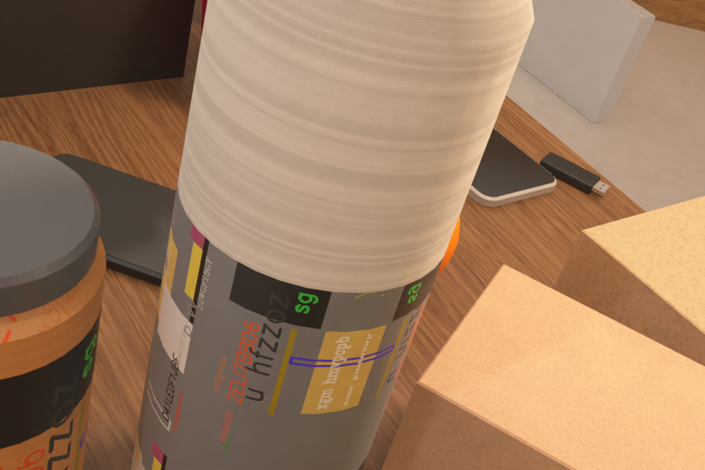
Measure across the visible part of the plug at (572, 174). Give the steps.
Real size ≈ 5.1 cm
Edge pixels: (542, 158), (606, 192)
Size in the image = sqrt((606 - 542)^2 + (192 - 158)^2) = 72 px
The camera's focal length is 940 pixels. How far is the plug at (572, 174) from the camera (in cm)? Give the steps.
Distance from the camera = focal length * real size / size in the image = 940 * 5.1 / 72 = 66.6 cm
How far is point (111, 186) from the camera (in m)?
0.524
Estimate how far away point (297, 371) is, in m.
0.282
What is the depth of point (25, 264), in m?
0.263
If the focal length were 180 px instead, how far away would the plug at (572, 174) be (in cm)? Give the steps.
Distance from the camera = focal length * real size / size in the image = 180 * 5.1 / 72 = 12.7 cm
